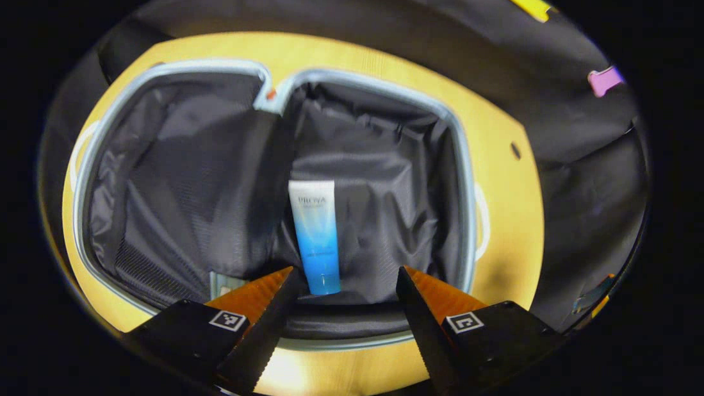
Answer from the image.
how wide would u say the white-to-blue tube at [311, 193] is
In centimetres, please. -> 3.8 cm.
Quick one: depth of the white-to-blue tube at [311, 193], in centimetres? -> 20.1 cm.
